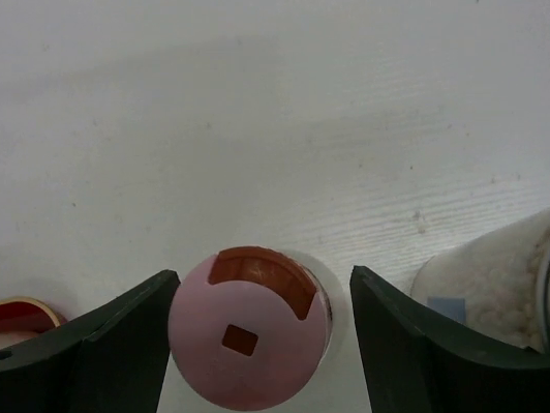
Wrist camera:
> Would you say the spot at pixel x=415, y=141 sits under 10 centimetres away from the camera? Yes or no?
No
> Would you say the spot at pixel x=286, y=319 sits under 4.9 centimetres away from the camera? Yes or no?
No
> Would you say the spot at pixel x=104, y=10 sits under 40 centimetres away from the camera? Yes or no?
Yes
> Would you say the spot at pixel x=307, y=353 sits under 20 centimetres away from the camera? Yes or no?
Yes
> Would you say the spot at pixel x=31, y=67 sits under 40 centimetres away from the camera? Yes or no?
Yes
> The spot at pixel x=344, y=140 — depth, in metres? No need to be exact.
0.23
